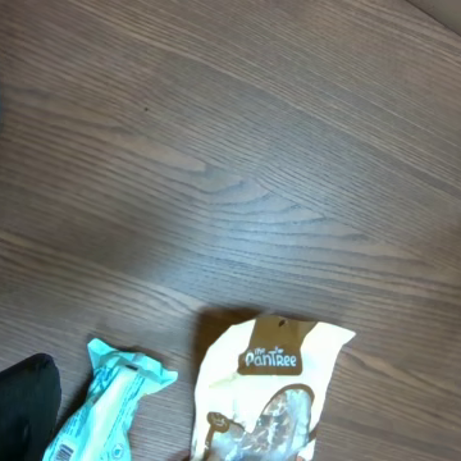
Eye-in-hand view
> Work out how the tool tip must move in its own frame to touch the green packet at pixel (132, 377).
left 11.5 cm, down 18.7 cm, forward 18.4 cm
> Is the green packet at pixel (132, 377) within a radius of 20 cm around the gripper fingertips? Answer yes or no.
no
